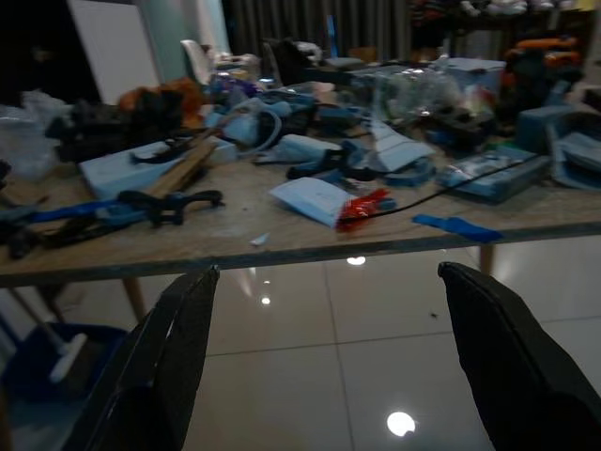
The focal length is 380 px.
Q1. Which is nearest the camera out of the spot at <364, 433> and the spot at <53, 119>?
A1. spot at <53, 119>

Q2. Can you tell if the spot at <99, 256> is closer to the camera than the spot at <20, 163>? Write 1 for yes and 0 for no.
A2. 1

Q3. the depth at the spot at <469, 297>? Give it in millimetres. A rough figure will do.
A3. 91

